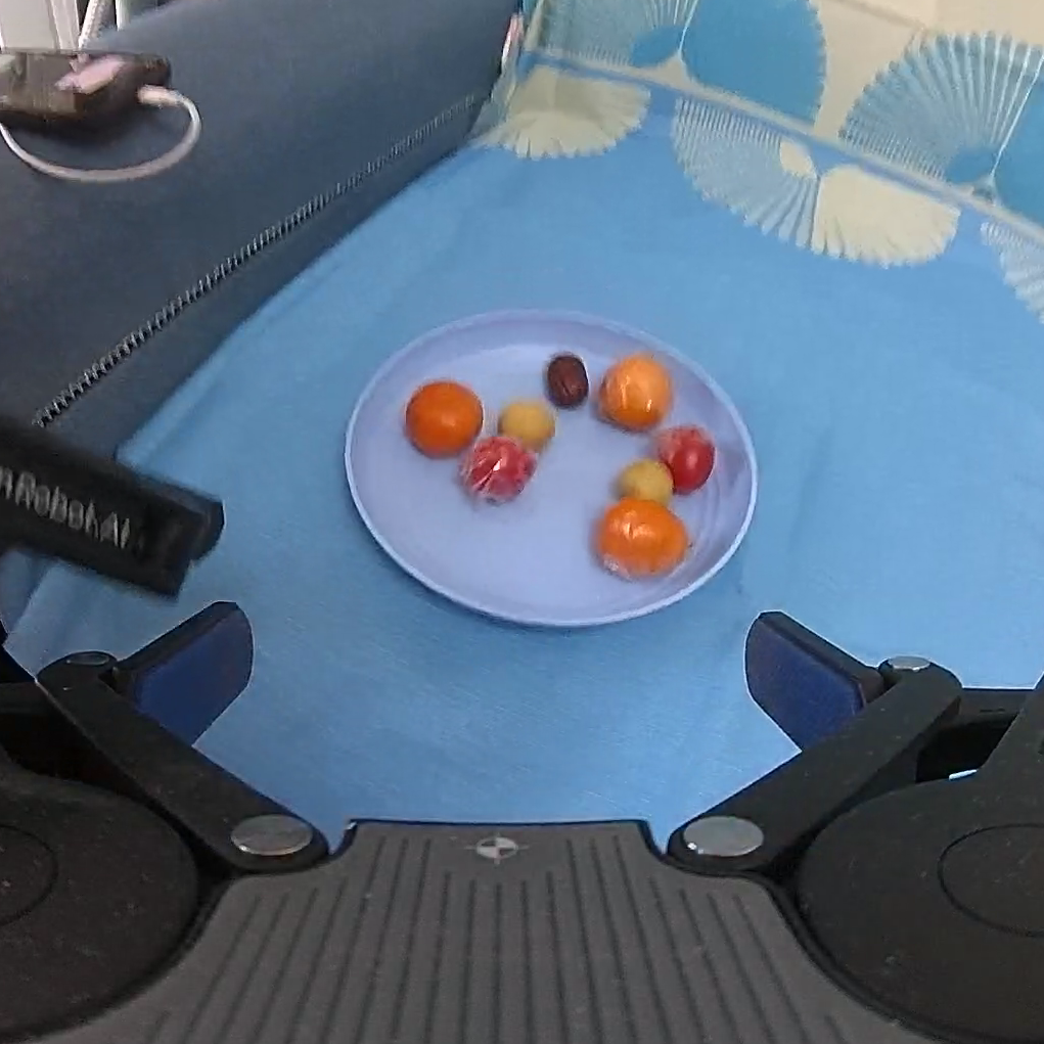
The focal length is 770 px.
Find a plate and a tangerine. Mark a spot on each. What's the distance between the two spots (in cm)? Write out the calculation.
Plate: pixel (519, 563), depth: about 34.6 cm
Tangerine: pixel (441, 416), depth: about 37.6 cm
Gap across the image: about 7.8 cm
Depth gap = 37.6 - 34.6 = 3.0 cm
Straight-line distance = sqrt(gap across the image^2 + depth gap^2) = sqrt(7.8^2 + 3.0^2) = 8.4 cm
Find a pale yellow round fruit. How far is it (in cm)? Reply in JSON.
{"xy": [526, 420], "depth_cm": 38.3}
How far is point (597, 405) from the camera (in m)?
0.416
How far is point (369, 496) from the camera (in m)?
0.355
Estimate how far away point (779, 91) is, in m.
0.611
